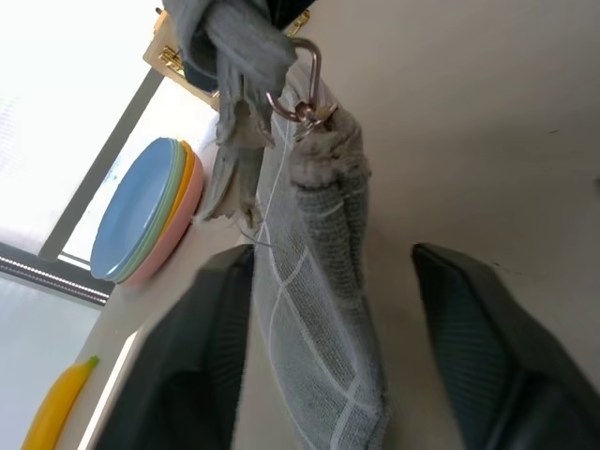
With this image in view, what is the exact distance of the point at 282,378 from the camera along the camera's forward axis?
14.3 centimetres

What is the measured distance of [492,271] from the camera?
0.079 metres

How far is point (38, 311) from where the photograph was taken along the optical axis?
2.407 ft

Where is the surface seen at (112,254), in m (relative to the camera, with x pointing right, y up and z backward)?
(-0.233, -0.033, -0.457)

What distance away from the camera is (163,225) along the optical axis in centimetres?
39.3

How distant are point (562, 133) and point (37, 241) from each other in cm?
84.4

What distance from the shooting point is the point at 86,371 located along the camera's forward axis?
0.477m

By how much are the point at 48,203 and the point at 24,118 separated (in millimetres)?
164

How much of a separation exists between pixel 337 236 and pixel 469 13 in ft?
0.639

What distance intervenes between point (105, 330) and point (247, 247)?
53.2cm

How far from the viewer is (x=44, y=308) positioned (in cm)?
73.9

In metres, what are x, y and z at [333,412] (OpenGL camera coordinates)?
(0.010, -0.058, -0.115)

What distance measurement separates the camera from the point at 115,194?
517 mm

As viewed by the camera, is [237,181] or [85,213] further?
[85,213]

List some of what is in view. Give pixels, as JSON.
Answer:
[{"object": "tan tabletop", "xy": [487, 123]}]

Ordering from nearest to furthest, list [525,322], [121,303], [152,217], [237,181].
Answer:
[525,322]
[237,181]
[152,217]
[121,303]

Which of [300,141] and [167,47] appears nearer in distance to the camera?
[300,141]

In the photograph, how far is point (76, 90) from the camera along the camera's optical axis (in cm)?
71.6
